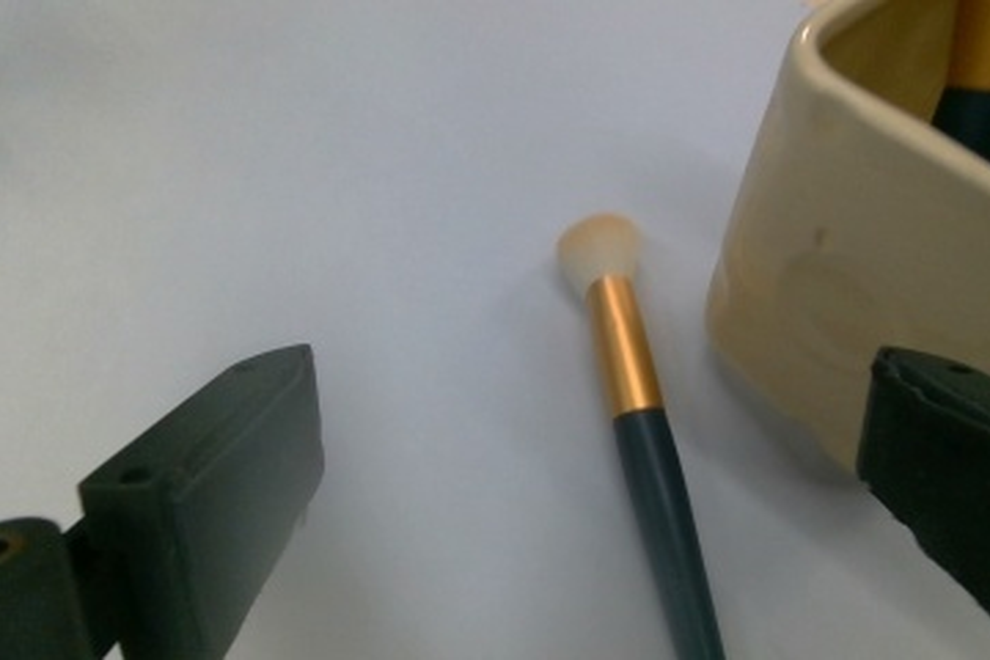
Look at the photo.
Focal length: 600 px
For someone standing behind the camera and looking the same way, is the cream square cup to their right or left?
right

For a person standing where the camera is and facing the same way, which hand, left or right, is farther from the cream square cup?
left

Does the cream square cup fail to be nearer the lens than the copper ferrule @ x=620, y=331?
no

